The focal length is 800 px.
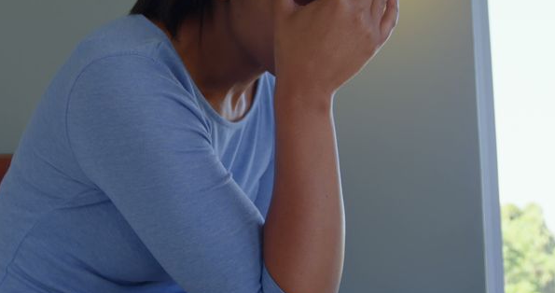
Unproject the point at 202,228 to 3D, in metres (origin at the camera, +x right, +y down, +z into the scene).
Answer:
(-0.07, 0.08, 0.79)

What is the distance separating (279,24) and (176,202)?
254 millimetres

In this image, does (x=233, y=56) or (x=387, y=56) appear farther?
(x=387, y=56)

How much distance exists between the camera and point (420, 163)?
7.00 feet

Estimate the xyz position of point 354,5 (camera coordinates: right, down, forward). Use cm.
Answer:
(9, -16, 92)

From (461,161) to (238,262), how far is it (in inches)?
56.0

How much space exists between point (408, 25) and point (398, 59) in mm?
96

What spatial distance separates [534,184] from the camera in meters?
2.34

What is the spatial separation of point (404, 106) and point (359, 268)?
0.45 meters

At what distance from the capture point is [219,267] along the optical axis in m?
0.80

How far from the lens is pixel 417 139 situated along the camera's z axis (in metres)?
2.14

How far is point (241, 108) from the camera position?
43.3 inches

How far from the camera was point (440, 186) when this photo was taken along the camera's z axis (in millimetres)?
2124

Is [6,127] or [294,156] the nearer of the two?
[294,156]

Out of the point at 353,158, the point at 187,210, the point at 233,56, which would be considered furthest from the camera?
the point at 353,158

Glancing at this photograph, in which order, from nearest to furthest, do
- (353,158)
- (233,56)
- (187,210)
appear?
1. (187,210)
2. (233,56)
3. (353,158)

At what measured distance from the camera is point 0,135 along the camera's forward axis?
2.15 m

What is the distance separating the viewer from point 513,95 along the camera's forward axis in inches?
93.3

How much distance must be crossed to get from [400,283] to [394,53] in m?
0.61

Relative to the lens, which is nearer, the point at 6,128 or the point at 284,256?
the point at 284,256

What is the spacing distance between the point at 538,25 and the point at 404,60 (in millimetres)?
511

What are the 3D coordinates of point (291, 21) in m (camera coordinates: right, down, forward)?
(0.02, -0.14, 0.91)

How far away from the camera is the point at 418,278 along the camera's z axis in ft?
6.91
